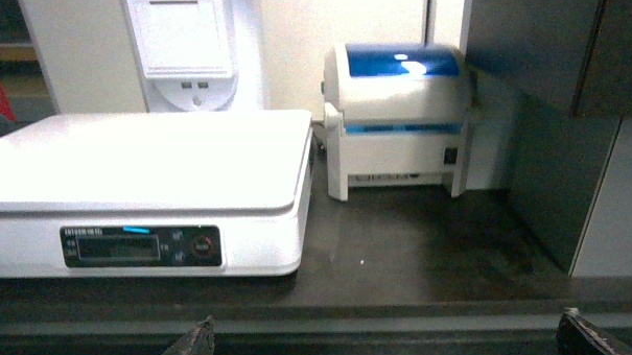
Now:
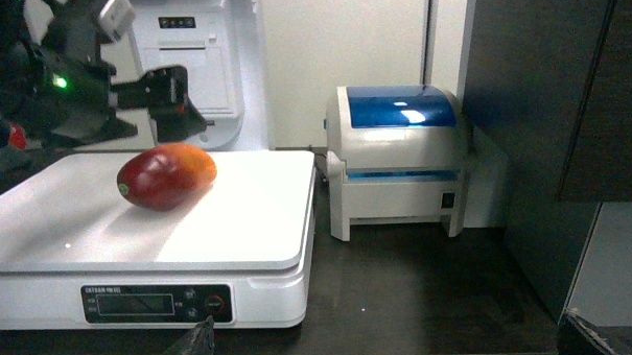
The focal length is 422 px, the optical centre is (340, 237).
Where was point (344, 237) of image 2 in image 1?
[342, 196]
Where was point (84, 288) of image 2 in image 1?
[63, 230]
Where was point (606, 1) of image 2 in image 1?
out of view
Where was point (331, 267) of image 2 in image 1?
[329, 225]
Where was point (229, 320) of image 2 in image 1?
[218, 264]
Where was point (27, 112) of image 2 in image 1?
moved
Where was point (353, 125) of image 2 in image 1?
[352, 75]
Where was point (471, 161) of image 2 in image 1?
[475, 114]
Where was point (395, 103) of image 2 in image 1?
[395, 56]
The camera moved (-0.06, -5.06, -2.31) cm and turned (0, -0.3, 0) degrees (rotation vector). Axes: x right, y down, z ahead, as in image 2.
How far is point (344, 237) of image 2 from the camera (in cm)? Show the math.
Same point in image 1: (342, 196)
Lens distortion: small
With the camera's turn undone = (342, 196) rotated by (0, 0.3, 0) degrees = (344, 196)
Shift in y = 196 - 237 = -41 px
Pixels from centre = 196 - 237 = -41 px
Depth = (focal length * move down - pixels from centre * move ahead) / shift = (422 * (-5.06) - (-41) * (-2.31)) / (-41) = (-2135.32 - 94.71) / (-41) = -2230.03 / (-41) = 54.4 cm
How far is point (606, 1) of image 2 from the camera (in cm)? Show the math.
Same point in image 1: out of view, so can't triangulate
Estimated depth: about 22.6 cm
